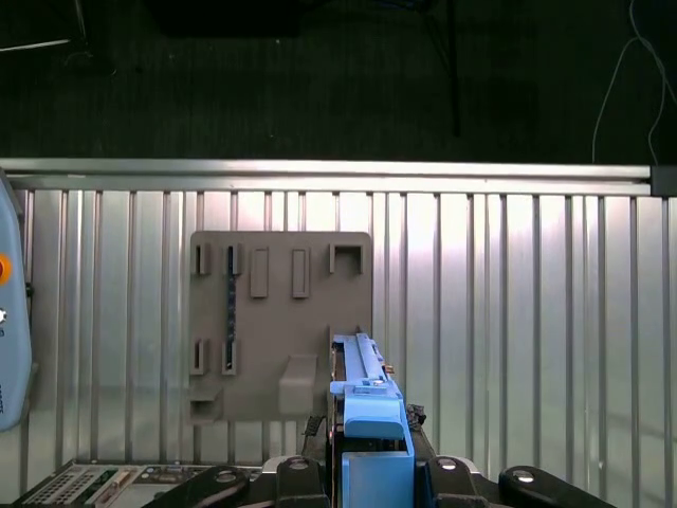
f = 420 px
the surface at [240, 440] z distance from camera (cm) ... 48
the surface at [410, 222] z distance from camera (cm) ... 49
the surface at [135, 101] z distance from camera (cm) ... 131
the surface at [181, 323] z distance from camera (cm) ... 48
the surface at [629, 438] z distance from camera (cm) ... 49
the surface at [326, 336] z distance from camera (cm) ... 48
